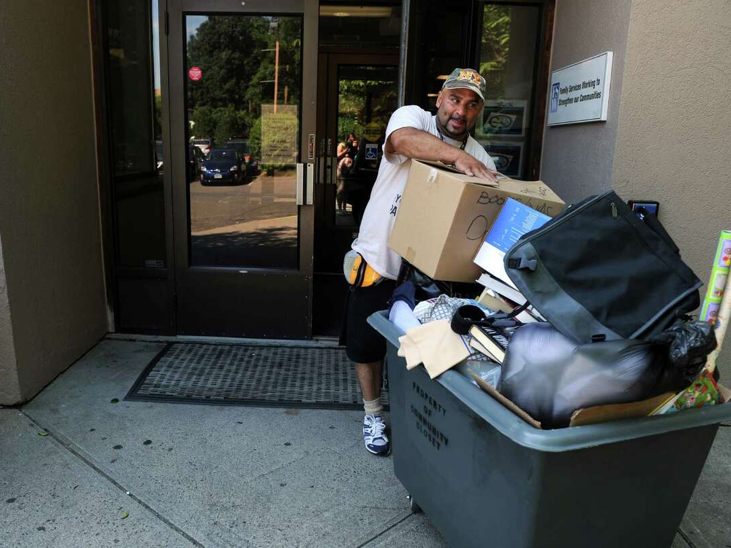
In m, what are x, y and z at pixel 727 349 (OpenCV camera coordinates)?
(1.99, 0.42, 3.26)

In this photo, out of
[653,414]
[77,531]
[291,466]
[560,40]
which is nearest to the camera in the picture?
[653,414]

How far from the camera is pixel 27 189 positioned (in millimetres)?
3354

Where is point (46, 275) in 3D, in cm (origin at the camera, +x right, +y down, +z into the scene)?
(-191, 1, 359)

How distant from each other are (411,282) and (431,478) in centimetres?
79

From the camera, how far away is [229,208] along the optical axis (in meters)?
4.38

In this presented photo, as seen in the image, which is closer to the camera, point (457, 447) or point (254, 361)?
point (457, 447)

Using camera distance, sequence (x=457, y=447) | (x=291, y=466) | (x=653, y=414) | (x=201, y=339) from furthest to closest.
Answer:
1. (x=201, y=339)
2. (x=291, y=466)
3. (x=457, y=447)
4. (x=653, y=414)

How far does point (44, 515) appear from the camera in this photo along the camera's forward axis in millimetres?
2482

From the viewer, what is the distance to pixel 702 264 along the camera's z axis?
10.2 ft

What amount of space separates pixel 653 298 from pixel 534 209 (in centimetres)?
63

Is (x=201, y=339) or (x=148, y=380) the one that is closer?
(x=148, y=380)

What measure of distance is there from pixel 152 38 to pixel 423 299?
9.56 ft

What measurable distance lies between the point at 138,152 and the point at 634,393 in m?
3.76

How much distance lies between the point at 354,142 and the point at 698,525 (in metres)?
5.50

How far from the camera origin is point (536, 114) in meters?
3.83

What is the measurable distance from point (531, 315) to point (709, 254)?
70.3 inches

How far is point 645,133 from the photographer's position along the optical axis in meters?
2.92

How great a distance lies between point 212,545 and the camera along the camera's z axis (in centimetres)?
235

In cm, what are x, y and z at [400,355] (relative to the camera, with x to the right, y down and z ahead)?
(12, 29, 210)

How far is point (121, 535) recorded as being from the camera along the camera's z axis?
2.38 metres

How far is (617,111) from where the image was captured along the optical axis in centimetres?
288

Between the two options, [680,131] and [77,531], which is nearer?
[77,531]
